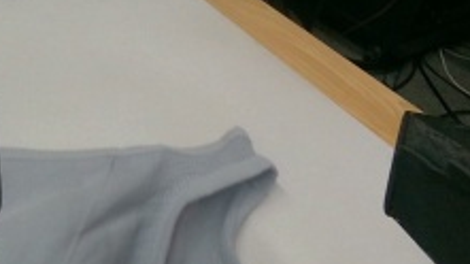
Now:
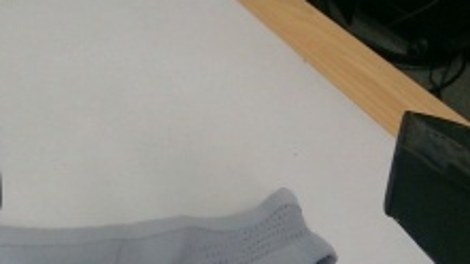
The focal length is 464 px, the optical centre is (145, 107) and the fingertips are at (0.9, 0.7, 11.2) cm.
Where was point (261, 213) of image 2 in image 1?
[220, 143]
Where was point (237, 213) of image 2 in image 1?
[201, 145]
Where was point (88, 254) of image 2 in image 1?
[89, 164]
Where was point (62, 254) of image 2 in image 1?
[70, 165]
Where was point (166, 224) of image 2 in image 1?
[148, 148]
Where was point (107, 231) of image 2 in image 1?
[100, 152]
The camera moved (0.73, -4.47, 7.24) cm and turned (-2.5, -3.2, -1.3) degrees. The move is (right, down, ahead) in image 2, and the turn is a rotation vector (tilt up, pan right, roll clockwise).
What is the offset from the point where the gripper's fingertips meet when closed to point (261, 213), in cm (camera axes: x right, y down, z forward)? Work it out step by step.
In image 1: (220, 143)
Lens distortion: small
With the camera's turn undone = (220, 143) rotated by (2.5, 3.2, 1.3) degrees = (246, 125)
Disparity in y = 125 - 213 = -88 px
Pixels from centre = 125 - 107 = 18 px
Depth = (focal length * move down - pixels from centre * move ahead) / disparity = (464 * (-4.47) - 18 * 7.24) / (-88) = (-2074.08 - 130.32) / (-88) = -2204.4 / (-88) = 25.1 cm
Right of the camera = (x - centre x) * depth / focal length = (261 - 145) * 25.1 / 464 = 6.3 cm
Down from the camera = (y - centre y) * depth / focal length = (213 - 107) * 25.1 / 464 = 5.7 cm
Offset = (right, down, depth) - fingertips = (6.3, 5.7, 25.1) - (0.9, 0.7, 11.2) = (5.4, 5.0, 13.9) cm
Between the fingers? no
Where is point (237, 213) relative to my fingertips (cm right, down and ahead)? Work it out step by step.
In image 1: (201, 145)
Lens distortion: small
With the camera's turn undone = (201, 145) rotated by (2.5, 3.2, 1.3) degrees = (227, 126)
Disparity in y = 126 - 213 = -87 px
Pixels from centre = 126 - 107 = 19 px
Depth = (focal length * move down - pixels from centre * move ahead) / disparity = (464 * (-4.47) - 19 * 7.24) / (-87) = (-2074.08 - 137.56) / (-87) = -2211.64 / (-87) = 25.4 cm
Right of the camera = (x - centre x) * depth / focal length = (237 - 145) * 25.4 / 464 = 5.0 cm
Down from the camera = (y - centre y) * depth / focal length = (213 - 107) * 25.4 / 464 = 5.8 cm
Offset = (right, down, depth) - fingertips = (5.0, 5.8, 25.4) - (0.9, 0.7, 11.2) = (4.1, 5.1, 14.2) cm
Between the fingers? no
